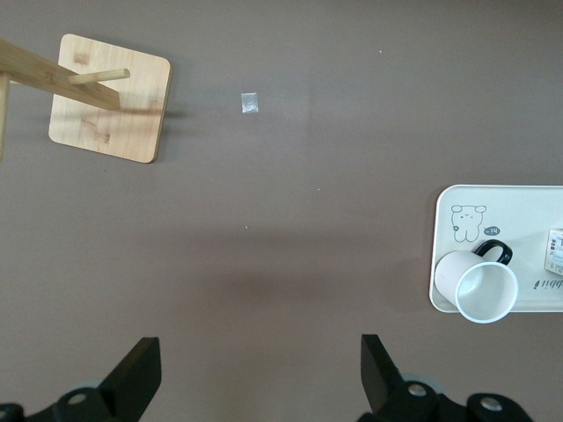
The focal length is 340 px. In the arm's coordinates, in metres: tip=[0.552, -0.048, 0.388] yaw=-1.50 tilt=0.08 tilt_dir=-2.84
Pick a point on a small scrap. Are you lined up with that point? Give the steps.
Small scrap: pixel (251, 103)
Where the gripper would land: (273, 212)
Offset right in the picture ~ -0.030 m
Offset up in the picture ~ 0.172 m
Picture right, in the arm's axes = (cos(yaw), sin(yaw)) = (cos(-1.50), sin(-1.50)) = (0.071, -0.997)
Picture up, in the arm's axes = (-sin(yaw), cos(yaw)) = (0.997, 0.071)
Move = offset right * picture right + offset up * picture up = -0.030 * (0.071, -0.997) + 0.172 * (0.997, 0.071) = (0.169, 0.042) m
Target = tip + move = (0.552, -0.048) + (0.169, 0.042) = (0.721, -0.006) m
Distance to move = sqrt(0.169**2 + 0.042**2) = 0.174 m
Lined up (within 0.02 m)? 0.174 >= 0.02, so no
